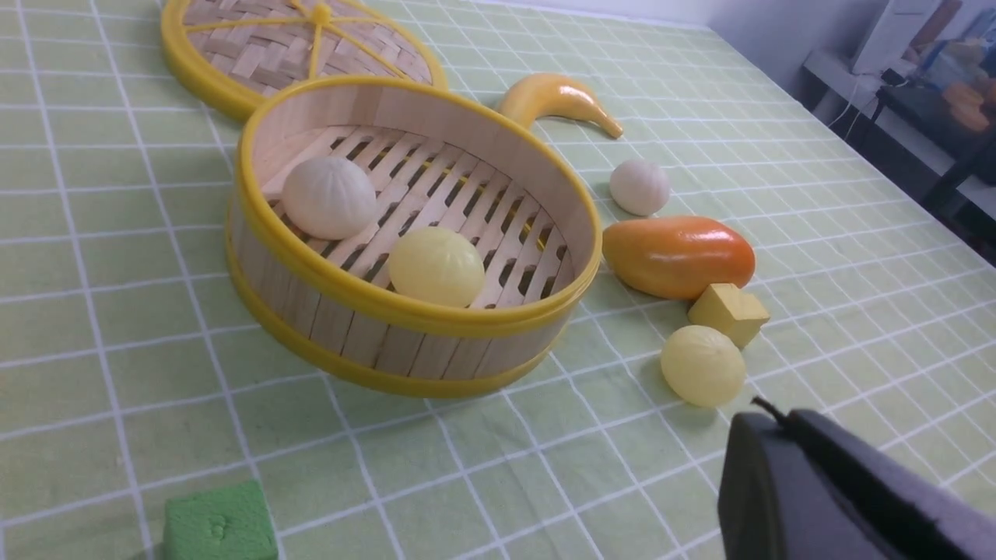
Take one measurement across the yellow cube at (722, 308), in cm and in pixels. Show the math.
Physical span ≈ 4.8 cm
Endpoints: (700, 296), (759, 329)
Apparent span = √((759 − 700)² + (329 − 296)²) = 68 px
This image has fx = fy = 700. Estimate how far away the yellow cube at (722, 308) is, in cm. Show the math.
Distance = focal length × physical span ÷ apparent span = 700 × 4.8 ÷ 68 = 49.4 cm
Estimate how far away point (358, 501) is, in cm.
33.2
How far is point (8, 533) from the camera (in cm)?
27.0
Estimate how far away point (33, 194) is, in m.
0.389
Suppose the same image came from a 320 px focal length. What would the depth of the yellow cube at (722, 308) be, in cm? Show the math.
Distance = focal length × physical span ÷ apparent span = 320 × 4.8 ÷ 68 = 22.6 cm
